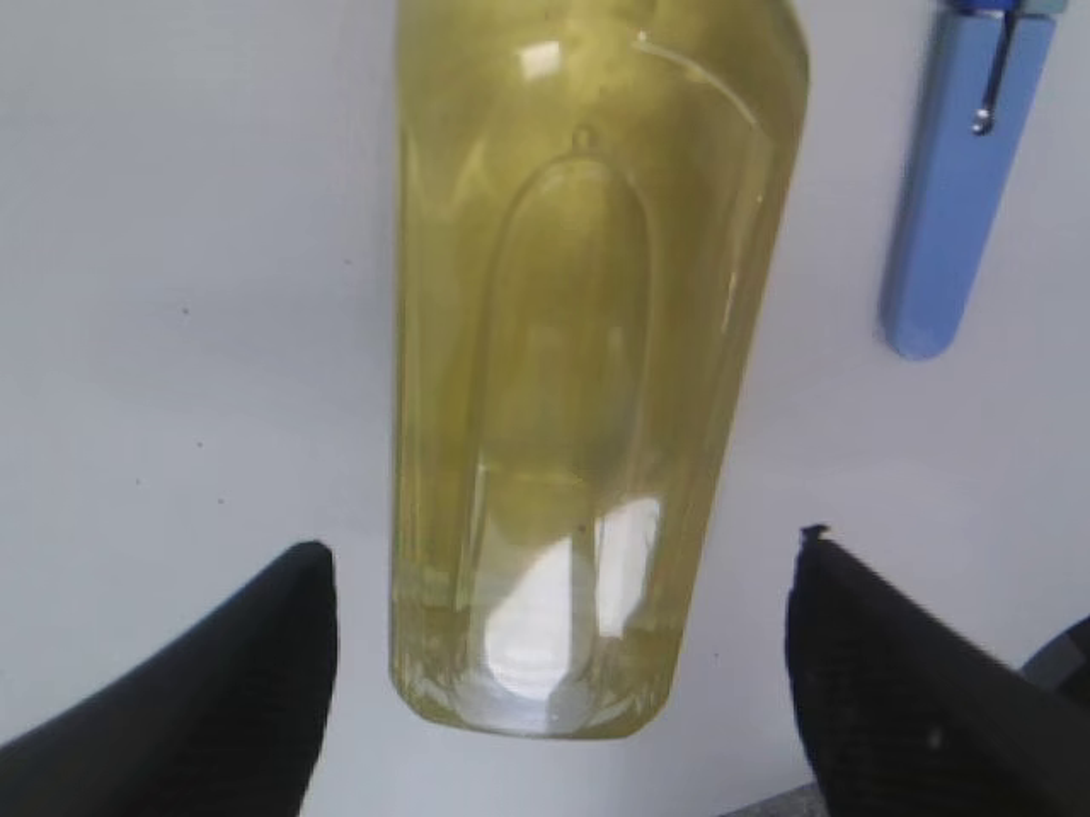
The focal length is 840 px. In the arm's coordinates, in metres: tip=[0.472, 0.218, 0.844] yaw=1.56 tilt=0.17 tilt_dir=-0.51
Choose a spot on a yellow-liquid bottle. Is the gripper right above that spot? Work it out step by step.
Yellow-liquid bottle: pixel (600, 145)
Spot straight below the gripper: (571, 494)
Gap right in the picture ≈ 0.002 m
Gap up in the picture ≈ 0.059 m
Picture right, in the arm's axes = (cos(yaw), sin(yaw)) = (cos(1.56), sin(1.56)) = (0.011, 1.000)
Picture up, in the arm's axes = (-sin(yaw), cos(yaw)) = (-1.000, 0.011)
Move = gap right × picture right + gap up × picture up = 0.002 × (0.011, 1.000) + 0.059 × (-1.000, 0.011) = (-0.059, 0.003) m
Target = tip + move = (0.472, 0.218) + (-0.059, 0.003) = (0.413, 0.221) m
Length of the move = √((-0.059)² + 0.003²) = 0.059 m
Lined up (within 0.02 m)? 0.059 ≥ 0.02, so no
